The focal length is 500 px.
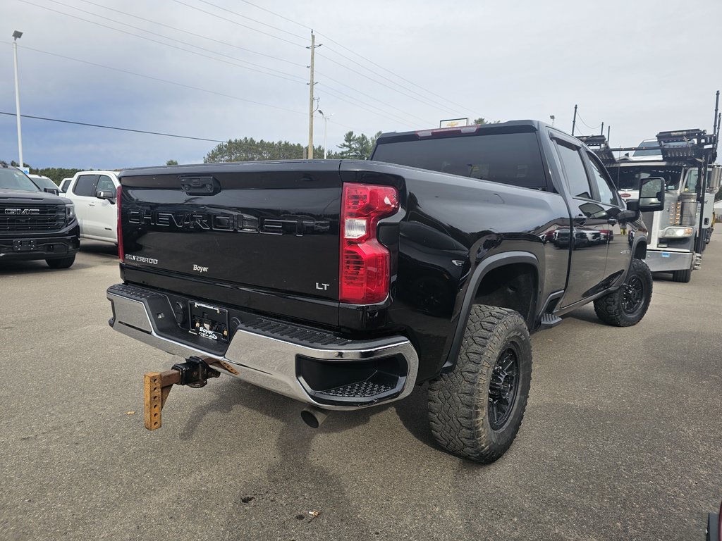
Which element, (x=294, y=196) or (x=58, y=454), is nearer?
(x=294, y=196)

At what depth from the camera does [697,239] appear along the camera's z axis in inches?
385

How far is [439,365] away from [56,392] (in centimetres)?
279

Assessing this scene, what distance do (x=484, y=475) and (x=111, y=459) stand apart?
199cm

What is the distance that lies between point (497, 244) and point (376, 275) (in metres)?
0.91

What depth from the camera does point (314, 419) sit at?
2.35 meters

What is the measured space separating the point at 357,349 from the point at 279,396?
5.79ft

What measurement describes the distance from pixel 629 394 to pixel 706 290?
6426mm

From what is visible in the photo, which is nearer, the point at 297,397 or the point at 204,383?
the point at 297,397

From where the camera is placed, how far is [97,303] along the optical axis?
6230mm

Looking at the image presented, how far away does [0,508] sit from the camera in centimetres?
223

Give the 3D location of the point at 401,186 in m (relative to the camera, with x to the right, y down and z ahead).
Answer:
(0.17, -0.35, 2.07)

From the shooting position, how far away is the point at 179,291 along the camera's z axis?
282cm

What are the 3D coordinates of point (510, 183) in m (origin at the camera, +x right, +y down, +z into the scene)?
(1.13, -0.66, 3.75)

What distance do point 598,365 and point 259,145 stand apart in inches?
2080

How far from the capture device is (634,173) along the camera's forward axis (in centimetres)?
1012

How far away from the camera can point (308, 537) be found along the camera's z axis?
2104 mm

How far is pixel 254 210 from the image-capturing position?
7.66 feet

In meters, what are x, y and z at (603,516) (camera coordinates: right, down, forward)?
(1.12, 1.14, 2.29)

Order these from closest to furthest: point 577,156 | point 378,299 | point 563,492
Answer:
point 378,299 → point 563,492 → point 577,156

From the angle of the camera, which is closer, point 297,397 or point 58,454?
point 297,397

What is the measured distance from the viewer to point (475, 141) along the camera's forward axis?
391 cm

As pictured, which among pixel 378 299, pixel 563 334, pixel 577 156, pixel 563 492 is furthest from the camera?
pixel 563 334
